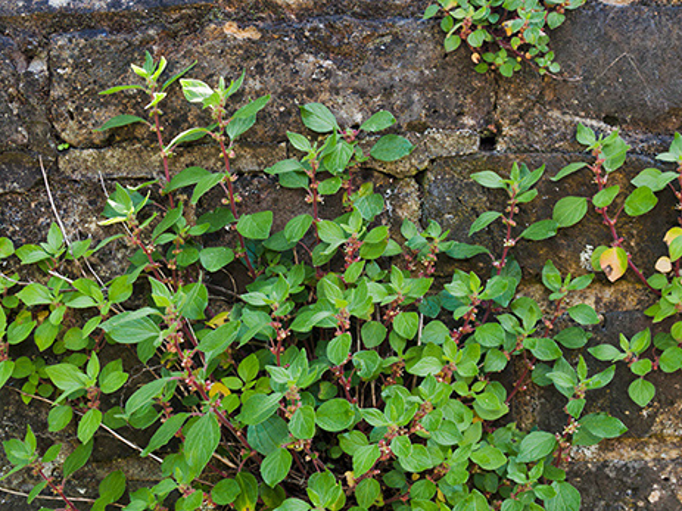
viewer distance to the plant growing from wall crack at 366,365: 0.43 m
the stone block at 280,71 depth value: 0.48 m
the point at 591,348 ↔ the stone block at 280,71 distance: 0.21 m
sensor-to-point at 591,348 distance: 0.48 m
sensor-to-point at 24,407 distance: 0.49 m
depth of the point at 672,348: 0.48 m
